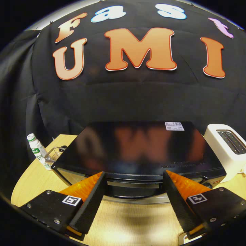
Which one is more distant from the lens: the point at (182, 111) or the oven at (137, 150)?
Answer:
The point at (182, 111)
Seen from the camera, which is farther off, the bar-shaped handle at (133, 185) or the point at (61, 195)?
Answer:
The bar-shaped handle at (133, 185)
With the point at (129, 162) as zero, what's the depth of the point at (44, 82)?
Answer:
About 49.0 centimetres
So is the point at (59, 67) further from the camera than 26 centimetres, would you say? Return a boolean.
Answer:
True
Need the camera-distance difference: the point at (112, 202) minus the point at (210, 161).
Answer:
About 10.4 centimetres
